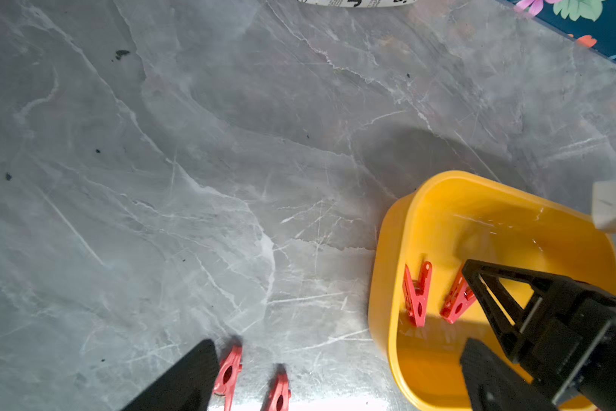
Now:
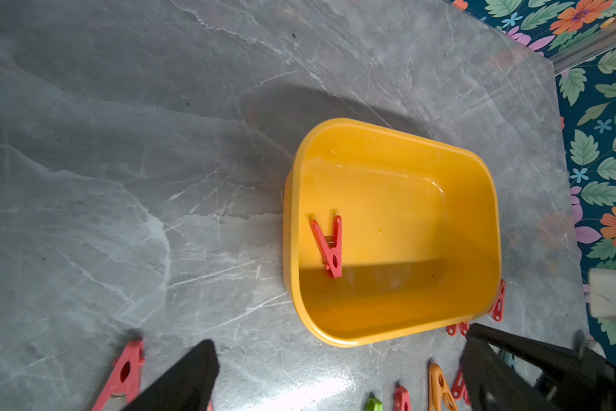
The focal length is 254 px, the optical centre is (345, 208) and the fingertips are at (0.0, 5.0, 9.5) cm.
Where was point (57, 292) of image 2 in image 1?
[188, 290]
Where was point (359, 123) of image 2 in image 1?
[473, 176]
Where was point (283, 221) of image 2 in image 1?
[375, 258]
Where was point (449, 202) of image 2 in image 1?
[550, 265]
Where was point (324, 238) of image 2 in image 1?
[411, 282]
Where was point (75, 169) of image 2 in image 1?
[216, 187]
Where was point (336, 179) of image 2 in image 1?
[436, 227]
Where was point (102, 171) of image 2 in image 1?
[235, 191]
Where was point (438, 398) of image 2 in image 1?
out of view
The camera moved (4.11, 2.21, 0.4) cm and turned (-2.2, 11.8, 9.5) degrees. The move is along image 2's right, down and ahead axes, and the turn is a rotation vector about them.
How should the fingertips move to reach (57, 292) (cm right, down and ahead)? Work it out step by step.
In image 1: (188, 290)
Lens distortion: small
With the camera's turn undone = (188, 290) rotated by (2.2, -11.8, -9.5) degrees = (126, 325)
Parallax in x = 126 - 57 = 69 px
Pixels from centre = 126 - 345 = -219 px
Depth = (focal length * move right - pixels from centre * move ahead) / parallax = (254 * 4.11 - (-219) * 0.4) / 69 = (1043.94 - (-87.6)) / 69 = 1131.54 / 69 = 16.4 cm
Right of the camera ~ -18.8 cm
Down from the camera ~ 5.1 cm
Offset = (right, down, depth) - fingertips = (-18.8, 5.1, 16.4) - (0.0, 5.0, 9.5) = (-18.8, 0.1, 6.9) cm
Is that point where the fingertips would close? no
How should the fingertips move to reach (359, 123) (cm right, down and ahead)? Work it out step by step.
In image 1: (473, 176)
Lens distortion: small
With the camera's turn undone = (473, 176) rotated by (2.2, -11.8, -9.5) degrees = (406, 154)
Parallax in x = 406 - 359 = 47 px
Pixels from centre = 406 - 345 = 61 px
Depth = (focal length * move right - pixels from centre * move ahead) / parallax = (254 * 4.11 - 61 * 0.4) / 47 = (1043.94 - 24.4) / 47 = 1019.54 / 47 = 21.7 cm
Right of the camera ~ 1.2 cm
Down from the camera ~ -6.8 cm
Offset = (right, down, depth) - fingertips = (1.2, -6.8, 21.7) - (0.0, 5.0, 9.5) = (1.2, -11.8, 12.2) cm
Is that point where the fingertips would close? no
